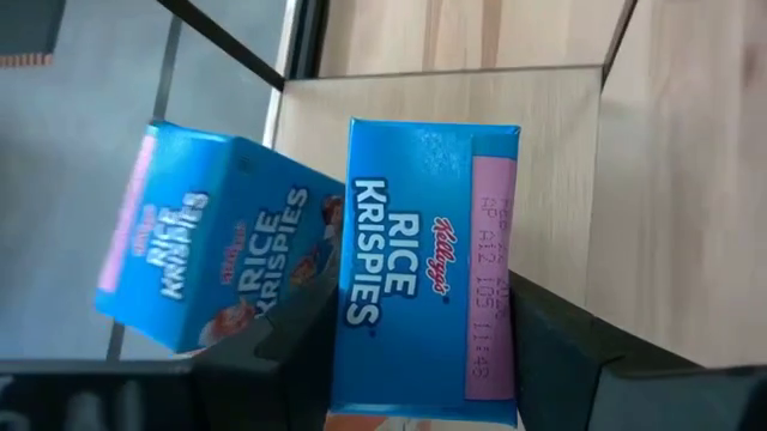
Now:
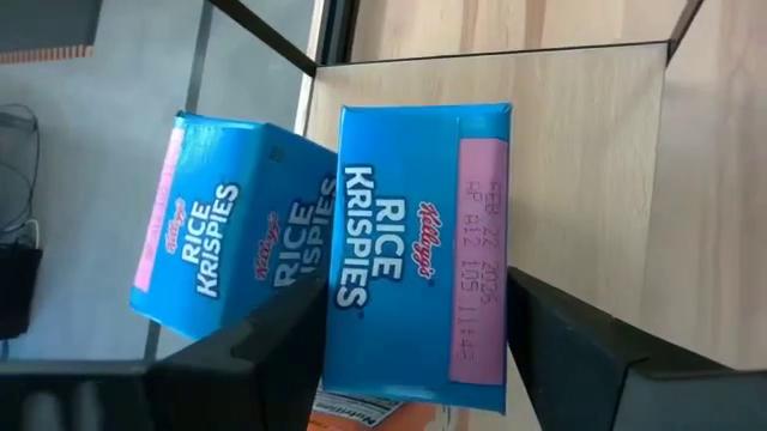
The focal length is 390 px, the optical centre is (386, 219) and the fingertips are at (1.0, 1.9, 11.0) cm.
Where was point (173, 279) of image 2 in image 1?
[139, 281]
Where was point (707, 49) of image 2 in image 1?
[637, 73]
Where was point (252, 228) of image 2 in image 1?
[219, 234]
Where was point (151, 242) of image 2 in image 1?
[118, 245]
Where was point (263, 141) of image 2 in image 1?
[232, 153]
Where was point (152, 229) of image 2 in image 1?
[120, 232]
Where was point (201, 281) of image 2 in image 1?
[166, 284]
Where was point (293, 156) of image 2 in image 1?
[261, 167]
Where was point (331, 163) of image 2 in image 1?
[299, 175]
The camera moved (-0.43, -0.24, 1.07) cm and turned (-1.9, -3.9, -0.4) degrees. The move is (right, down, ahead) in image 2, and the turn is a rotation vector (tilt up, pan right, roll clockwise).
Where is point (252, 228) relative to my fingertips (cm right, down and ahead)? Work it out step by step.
Same point in image 1: (219, 234)
Lens distortion: small
With the camera's turn undone = (219, 234) rotated by (1.9, 3.9, 0.4) degrees = (250, 220)
Disparity in y = 220 - 228 = -8 px, too small to triangulate
Estimated depth ≈ 11.6 cm
Right of the camera = (x - centre x) × depth / focal length = (252 - 386) × 11.6 / 390 = -4.0 cm
Down from the camera = (y - centre y) × depth / focal length = (228 - 219) × 11.6 / 390 = 0.3 cm
Offset = (right, down, depth) - fingertips = (-4.0, 0.3, 11.6) - (1.0, 1.9, 11.0) = (-5.0, -1.6, 0.6) cm
If I closed now, would that point be between the fingertips? no
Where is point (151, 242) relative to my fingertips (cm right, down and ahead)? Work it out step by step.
Same point in image 1: (118, 245)
Lens distortion: small, but the shift is too small to rely on once the turn is undone
Estimated depth ≈ 12.5 cm
Right of the camera = (x - centre x) × depth / focal length = (151 - 386) × 12.5 / 390 = -7.5 cm
Down from the camera = (y - centre y) × depth / focal length = (242 - 219) × 12.5 / 390 = 0.7 cm
Offset = (right, down, depth) - fingertips = (-7.5, 0.7, 12.5) - (1.0, 1.9, 11.0) = (-8.5, -1.2, 1.5) cm
If I closed now, would that point be between the fingertips? no
